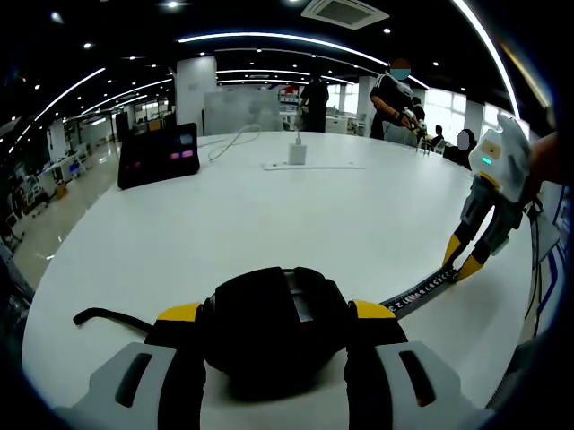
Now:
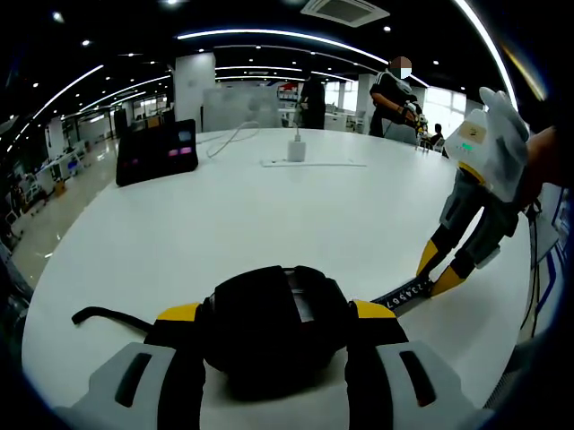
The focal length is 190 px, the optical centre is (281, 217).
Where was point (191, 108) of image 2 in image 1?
[192, 112]
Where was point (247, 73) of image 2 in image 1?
[248, 76]
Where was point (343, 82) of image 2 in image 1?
[343, 85]
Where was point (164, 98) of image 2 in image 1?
[165, 102]
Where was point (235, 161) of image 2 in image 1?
[236, 165]
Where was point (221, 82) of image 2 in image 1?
[222, 86]
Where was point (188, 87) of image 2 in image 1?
[189, 90]
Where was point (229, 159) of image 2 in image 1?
[230, 163]
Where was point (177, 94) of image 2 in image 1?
[178, 97]
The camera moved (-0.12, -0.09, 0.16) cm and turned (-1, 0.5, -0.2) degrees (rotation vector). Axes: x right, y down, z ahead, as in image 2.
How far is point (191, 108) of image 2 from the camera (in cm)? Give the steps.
Same point in image 1: (192, 112)
Lens distortion: too large to triangulate
Estimated depth ≈ 385.5 cm
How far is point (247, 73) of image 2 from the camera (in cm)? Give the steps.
Same point in image 1: (248, 76)
Lens distortion: too large to triangulate
Estimated depth ≈ 474.1 cm
